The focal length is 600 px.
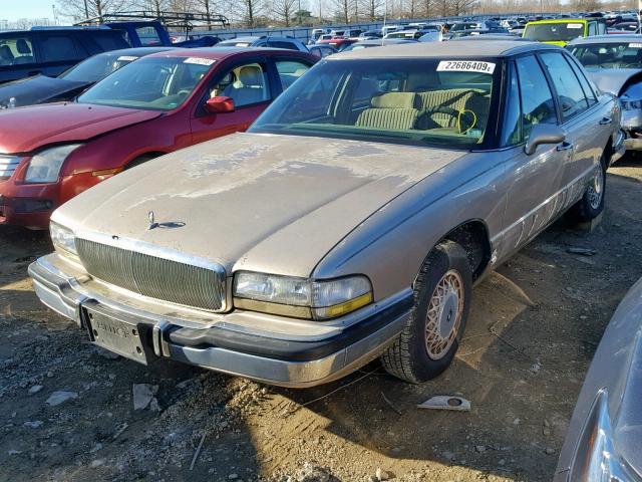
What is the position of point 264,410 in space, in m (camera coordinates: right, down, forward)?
(-0.28, 0.83, 2.93)

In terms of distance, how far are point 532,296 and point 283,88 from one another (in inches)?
146

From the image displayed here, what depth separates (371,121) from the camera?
3814 mm

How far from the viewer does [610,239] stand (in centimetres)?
528

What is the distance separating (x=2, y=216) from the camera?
4.70 metres

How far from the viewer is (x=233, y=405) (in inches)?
116

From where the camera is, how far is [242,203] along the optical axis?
281cm

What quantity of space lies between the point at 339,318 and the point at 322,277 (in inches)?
7.7

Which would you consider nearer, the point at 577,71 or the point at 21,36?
the point at 577,71

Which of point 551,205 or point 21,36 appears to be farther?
point 21,36

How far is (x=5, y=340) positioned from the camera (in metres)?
3.57

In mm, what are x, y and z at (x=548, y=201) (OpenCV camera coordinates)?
(1553, -271, 4094)

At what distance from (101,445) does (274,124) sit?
2333 millimetres

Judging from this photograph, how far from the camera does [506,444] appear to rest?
105 inches

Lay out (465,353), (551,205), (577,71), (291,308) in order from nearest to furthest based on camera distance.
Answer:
(291,308)
(465,353)
(551,205)
(577,71)

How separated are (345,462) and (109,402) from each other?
125 centimetres

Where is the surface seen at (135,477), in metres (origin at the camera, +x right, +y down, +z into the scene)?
(-0.77, 0.98, 2.49)

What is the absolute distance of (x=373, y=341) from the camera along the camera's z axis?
2447mm

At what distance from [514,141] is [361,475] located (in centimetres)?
213

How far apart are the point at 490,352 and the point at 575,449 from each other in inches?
68.7

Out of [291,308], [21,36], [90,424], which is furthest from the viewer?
[21,36]

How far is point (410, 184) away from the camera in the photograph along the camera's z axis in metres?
2.88

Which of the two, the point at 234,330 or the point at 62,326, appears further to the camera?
the point at 62,326
